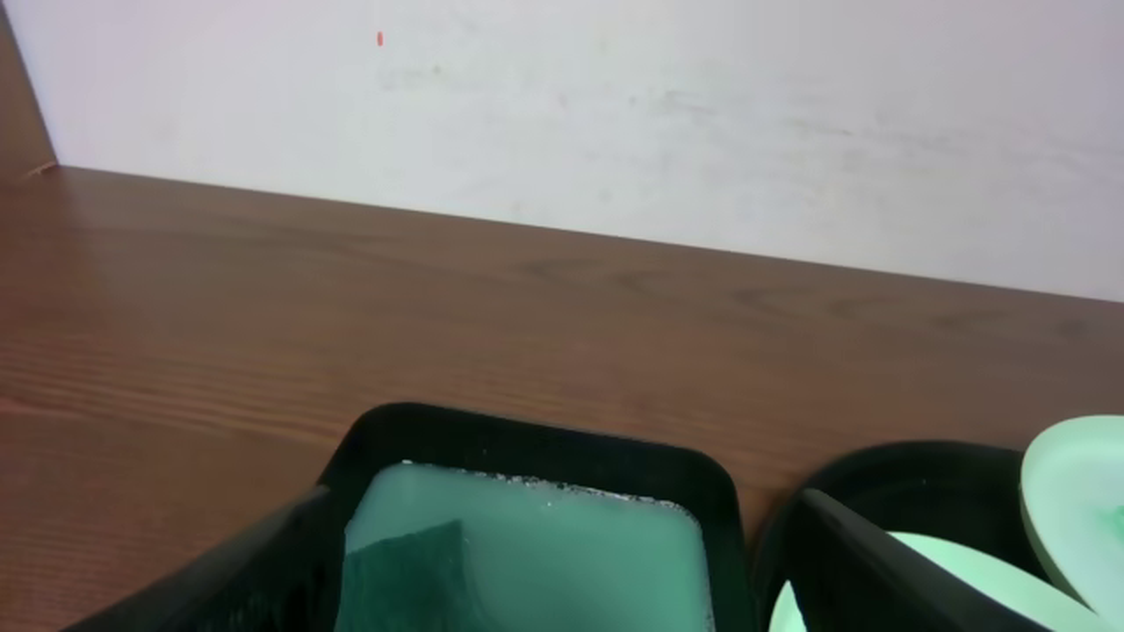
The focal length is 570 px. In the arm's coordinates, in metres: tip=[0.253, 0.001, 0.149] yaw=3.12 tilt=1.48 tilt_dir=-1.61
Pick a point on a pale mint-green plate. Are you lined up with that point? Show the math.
Pale mint-green plate: at (1005, 581)
Spot straight below the gripper: below the picture
Error right in the picture ≈ 0.229 m
Error up in the picture ≈ 0.099 m
Picture right, in the arm's axes = (cos(yaw), sin(yaw)) = (cos(3.12), sin(3.12)) = (-1.000, 0.022)
Picture up, in the arm's axes = (-sin(yaw), cos(yaw)) = (-0.022, -1.000)
Move = error right × picture right + error up × picture up = 0.229 × (-1.000, 0.022) + 0.099 × (-0.022, -1.000) = (-0.231, -0.094) m
Target = tip + move = (0.253, 0.001) + (-0.231, -0.094) = (0.022, -0.093) m
Distance to move = √((-0.231)² + (-0.094)²) = 0.249 m
Lined up (within 0.02 m)? 0.249 ≥ 0.02, so no
